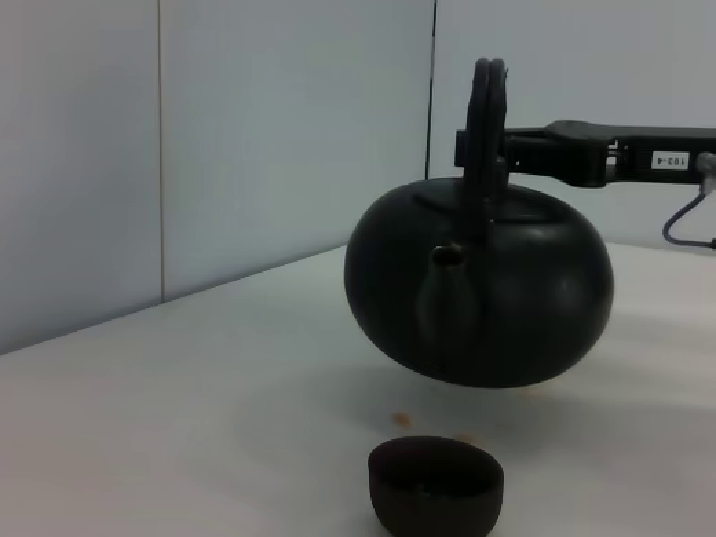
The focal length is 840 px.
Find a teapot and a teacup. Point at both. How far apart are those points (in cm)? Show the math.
Teapot: pixel (478, 285), depth ≈ 35.7 cm
Teacup: pixel (435, 485), depth ≈ 33.6 cm
Offset in the image plane ≈ 8.1 cm
Depth offset = 35.7 - 33.6 = 2.1 cm
Straight-line distance = sqrt(offset in the image plane^2 + depth offset^2) = sqrt(8.1^2 + 2.1^2) = 8.4 cm
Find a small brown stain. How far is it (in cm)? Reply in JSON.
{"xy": [397, 419], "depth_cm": 44.0}
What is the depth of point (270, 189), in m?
0.73
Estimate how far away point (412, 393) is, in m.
0.47
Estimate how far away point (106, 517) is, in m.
0.35
